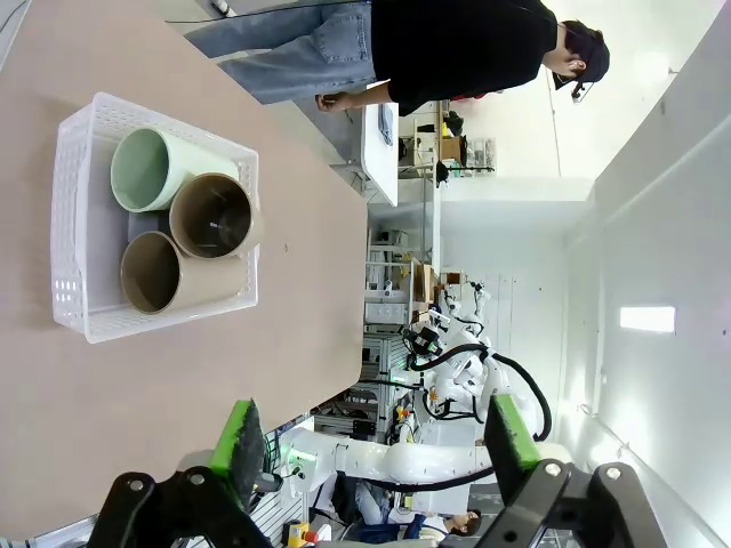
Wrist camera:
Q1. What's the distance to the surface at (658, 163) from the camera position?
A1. 214.8 centimeters

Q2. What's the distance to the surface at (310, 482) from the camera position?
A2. 110.6 centimeters

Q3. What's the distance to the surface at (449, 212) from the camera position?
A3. 451.0 centimeters

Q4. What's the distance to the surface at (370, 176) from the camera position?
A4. 141.6 centimeters

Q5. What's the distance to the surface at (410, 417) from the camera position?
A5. 274.1 centimeters

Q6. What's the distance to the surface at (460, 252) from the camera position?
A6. 486.7 centimeters

